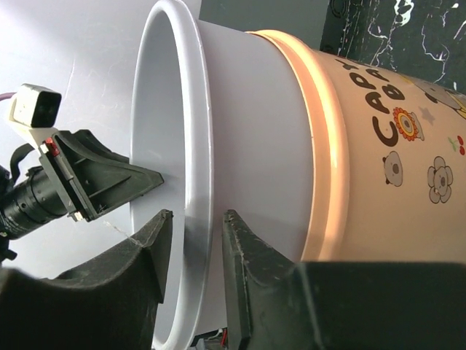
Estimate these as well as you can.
Projected onto the approach axis, the distance from the fingertips to the black cylinder located at 32,205 comes to 0.118 m.
Relative to the end effector, the black cylinder located at 32,205 falls on the left.
Relative to my fingers, the container located at 289,135 is on my right.
In this image, the depth of the container located at 289,135 is roughly 0.154 m.
